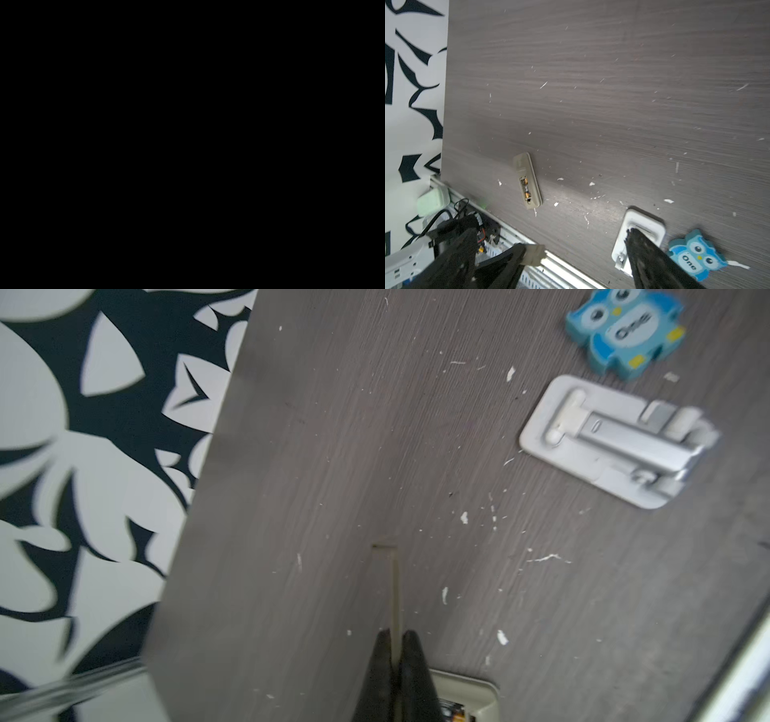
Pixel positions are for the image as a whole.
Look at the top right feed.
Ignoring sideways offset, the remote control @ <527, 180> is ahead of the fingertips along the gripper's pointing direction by 10.7 inches.
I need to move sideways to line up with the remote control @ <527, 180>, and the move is 2.3 inches to the left.
